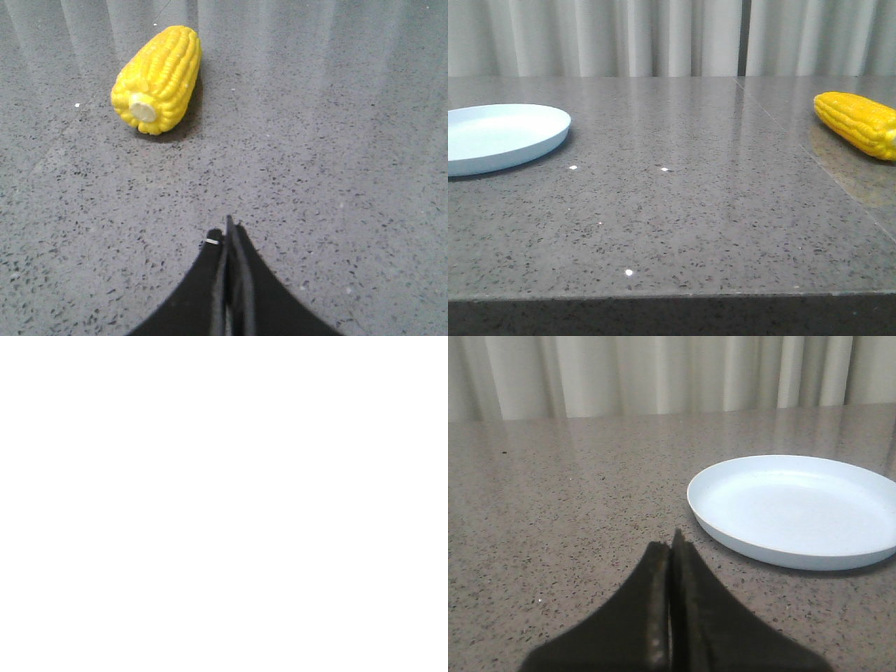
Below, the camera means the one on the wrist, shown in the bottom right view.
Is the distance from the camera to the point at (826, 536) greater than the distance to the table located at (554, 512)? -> no
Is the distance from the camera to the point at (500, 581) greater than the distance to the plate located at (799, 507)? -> no
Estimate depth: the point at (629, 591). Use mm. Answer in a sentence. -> In this image, the depth of the point at (629, 591) is roughly 84 millimetres.
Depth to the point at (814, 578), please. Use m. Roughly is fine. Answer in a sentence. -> The camera is separated from the point at (814, 578) by 0.23 metres.
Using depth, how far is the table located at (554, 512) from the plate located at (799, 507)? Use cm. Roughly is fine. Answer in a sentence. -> The estimated distance from the plate located at (799, 507) to the table located at (554, 512) is 23 centimetres.
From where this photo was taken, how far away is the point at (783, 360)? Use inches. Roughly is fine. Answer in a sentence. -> From the viewpoint of this photo, the point at (783, 360) is 26 inches away.
